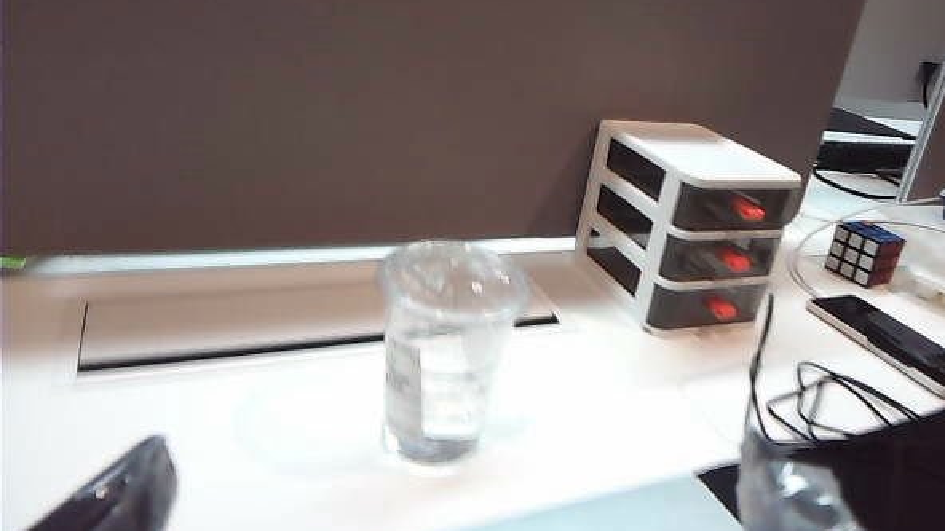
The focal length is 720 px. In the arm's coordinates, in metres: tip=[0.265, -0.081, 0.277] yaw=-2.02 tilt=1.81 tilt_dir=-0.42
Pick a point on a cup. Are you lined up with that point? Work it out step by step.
Cup: at (449, 345)
Where the gripper would land if lowered vertically: below the picture
Error right in the picture ≈ -0.015 m
Error up in the picture ≈ 0.296 m
Picture right, in the arm's axes = (cos(yaw), sin(yaw)) = (cos(-2.02), sin(-2.02)) = (-0.434, -0.901)
Picture up, in the arm's axes = (-sin(yaw), cos(yaw)) = (0.901, -0.434)
Move = error right × picture right + error up × picture up = -0.015 × (-0.434, -0.901) + 0.296 × (0.901, -0.434) = (0.273, -0.115) m
Goal = tip + move = (0.265, -0.081) + (0.273, -0.115) = (0.538, -0.196) m
Distance to move = √(0.273² + (-0.115)²) = 0.296 m
Lined up (within 0.02 m)? 0.296 ≥ 0.02, so no
